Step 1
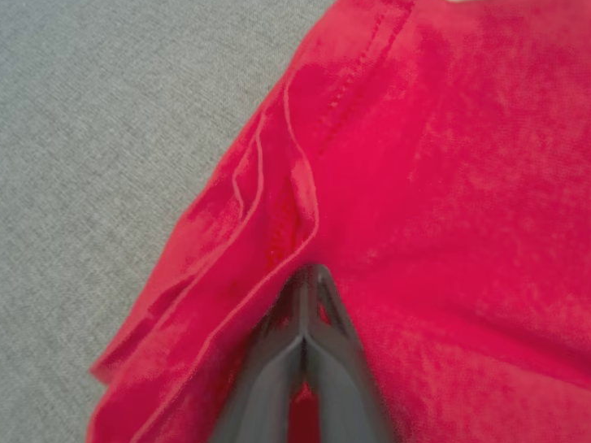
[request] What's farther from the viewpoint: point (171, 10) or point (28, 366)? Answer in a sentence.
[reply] Out of point (171, 10) and point (28, 366), the one further from the camera is point (171, 10).
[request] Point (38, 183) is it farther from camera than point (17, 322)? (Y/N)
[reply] Y
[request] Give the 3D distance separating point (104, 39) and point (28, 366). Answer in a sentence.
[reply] The vector from point (104, 39) to point (28, 366) has a length of 15 cm.
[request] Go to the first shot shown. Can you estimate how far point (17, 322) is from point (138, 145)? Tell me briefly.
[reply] The estimated distance from point (17, 322) to point (138, 145) is 8 cm.
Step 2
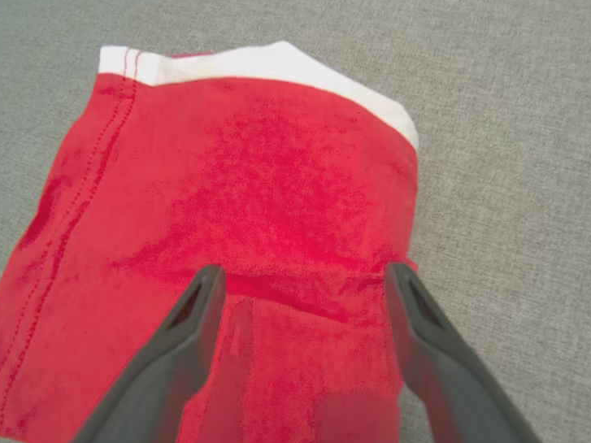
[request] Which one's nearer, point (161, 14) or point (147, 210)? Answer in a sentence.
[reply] In this photo, of point (161, 14) and point (147, 210), the one closer to the camera is point (147, 210).
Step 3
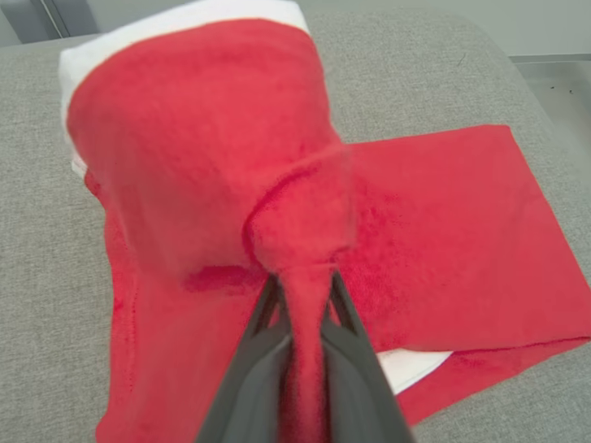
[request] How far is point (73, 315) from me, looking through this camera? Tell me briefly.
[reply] The z-distance from the camera to point (73, 315) is 21 cm.
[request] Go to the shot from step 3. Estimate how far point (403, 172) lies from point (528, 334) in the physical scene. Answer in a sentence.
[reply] The vector from point (528, 334) to point (403, 172) has a length of 12 cm.
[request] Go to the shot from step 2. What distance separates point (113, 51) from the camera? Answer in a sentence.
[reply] Relative to the camera, point (113, 51) sits at a depth of 17 cm.
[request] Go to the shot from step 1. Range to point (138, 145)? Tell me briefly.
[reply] The camera sees point (138, 145) at a depth of 16 cm.
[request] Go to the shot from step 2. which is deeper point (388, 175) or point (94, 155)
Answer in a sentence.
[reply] Checking point (388, 175) against point (94, 155), the farther from the camera turns out to be point (94, 155).
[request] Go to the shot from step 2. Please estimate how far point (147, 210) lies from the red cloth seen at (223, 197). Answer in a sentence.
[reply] The actual distance between point (147, 210) and the red cloth seen at (223, 197) is close to 3 cm.
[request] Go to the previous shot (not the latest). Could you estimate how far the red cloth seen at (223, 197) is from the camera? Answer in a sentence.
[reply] Measured from the camera, the red cloth seen at (223, 197) is 14 cm away.
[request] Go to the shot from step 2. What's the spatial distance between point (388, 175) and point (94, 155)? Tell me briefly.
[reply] The distance of point (388, 175) from point (94, 155) is about 12 cm.
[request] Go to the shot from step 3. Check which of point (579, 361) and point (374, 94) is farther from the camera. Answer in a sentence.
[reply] Of the pair point (579, 361) and point (374, 94), the one farther out is point (374, 94).
